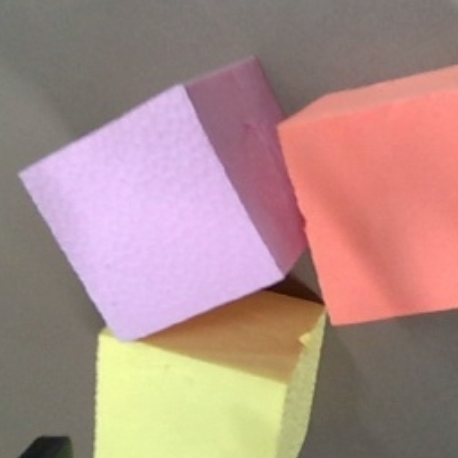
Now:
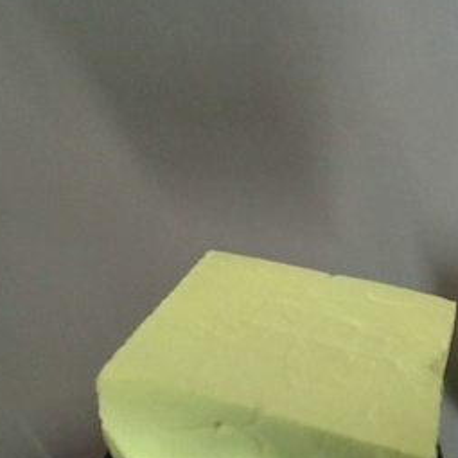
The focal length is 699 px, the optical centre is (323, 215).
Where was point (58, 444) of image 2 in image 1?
out of view
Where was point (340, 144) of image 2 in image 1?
out of view
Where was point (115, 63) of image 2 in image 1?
out of view
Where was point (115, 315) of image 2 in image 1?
out of view
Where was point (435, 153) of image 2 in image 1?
out of view
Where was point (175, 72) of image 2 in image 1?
out of view
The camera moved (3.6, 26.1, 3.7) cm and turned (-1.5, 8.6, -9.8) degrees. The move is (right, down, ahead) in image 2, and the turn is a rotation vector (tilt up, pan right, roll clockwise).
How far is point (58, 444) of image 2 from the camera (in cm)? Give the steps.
Match in image 1: out of view, so can't triangulate
Estimated depth ≈ 34.4 cm
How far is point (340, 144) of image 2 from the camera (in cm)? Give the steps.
Match in image 1: out of view, so can't triangulate
Estimated depth ≈ 28.0 cm
